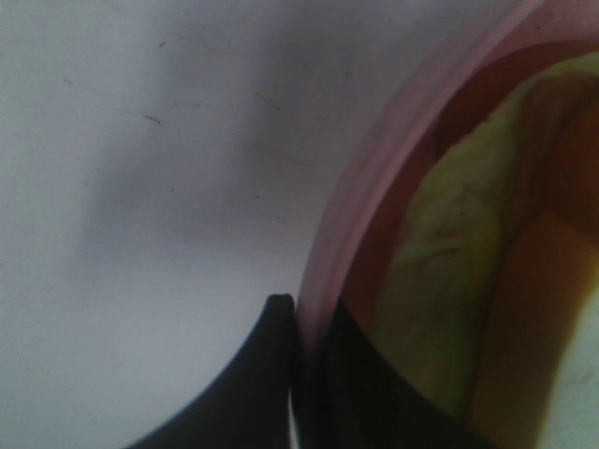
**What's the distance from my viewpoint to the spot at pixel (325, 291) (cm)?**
10.4

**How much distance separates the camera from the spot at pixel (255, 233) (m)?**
0.188

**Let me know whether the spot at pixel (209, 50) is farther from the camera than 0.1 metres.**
Yes

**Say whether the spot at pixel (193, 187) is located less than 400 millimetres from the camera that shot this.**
Yes

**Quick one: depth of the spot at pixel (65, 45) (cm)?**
14.8

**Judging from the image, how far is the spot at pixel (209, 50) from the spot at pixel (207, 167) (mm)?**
41

